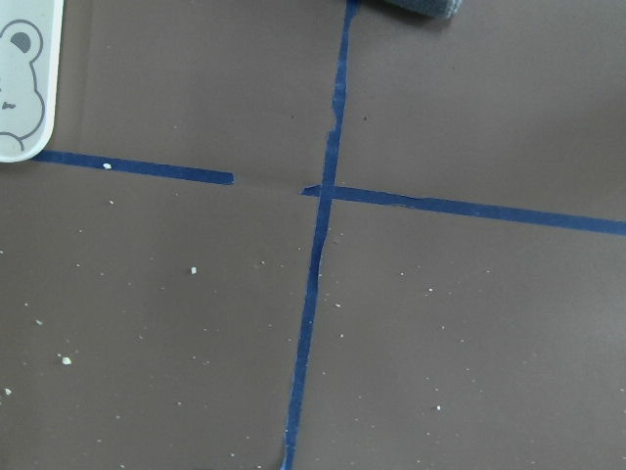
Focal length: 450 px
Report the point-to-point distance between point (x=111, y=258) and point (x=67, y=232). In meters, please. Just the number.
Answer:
0.041
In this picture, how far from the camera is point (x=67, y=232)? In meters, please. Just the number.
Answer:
0.358
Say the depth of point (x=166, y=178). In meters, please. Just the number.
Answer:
0.350
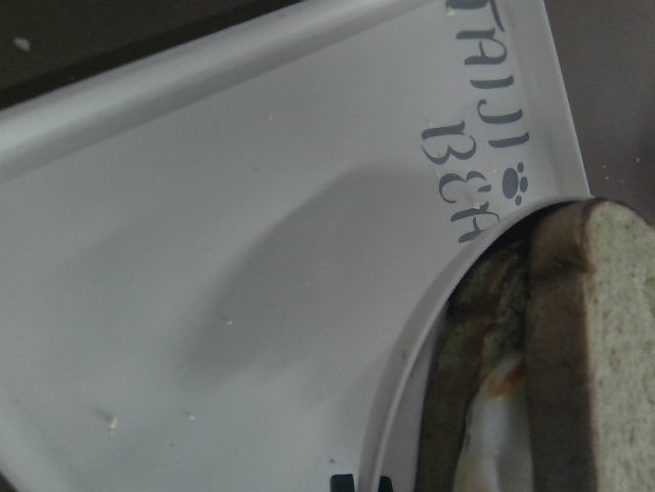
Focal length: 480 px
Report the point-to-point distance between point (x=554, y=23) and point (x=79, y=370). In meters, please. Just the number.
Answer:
0.263
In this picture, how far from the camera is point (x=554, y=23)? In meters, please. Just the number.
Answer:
0.243
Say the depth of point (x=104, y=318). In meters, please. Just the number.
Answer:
0.143
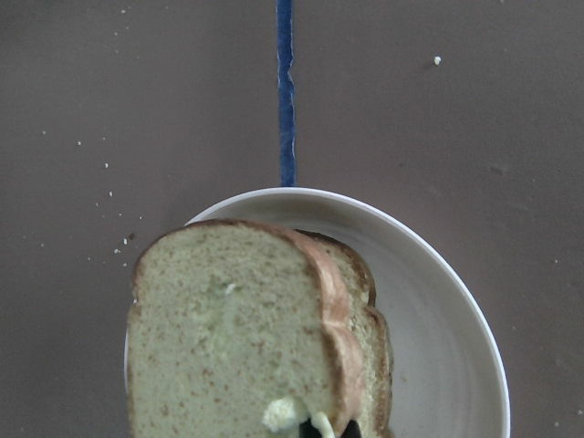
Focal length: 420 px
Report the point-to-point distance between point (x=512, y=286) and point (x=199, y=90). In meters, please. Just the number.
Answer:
0.203
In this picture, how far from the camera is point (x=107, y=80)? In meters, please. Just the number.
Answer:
0.282
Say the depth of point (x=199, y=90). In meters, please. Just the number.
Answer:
0.257
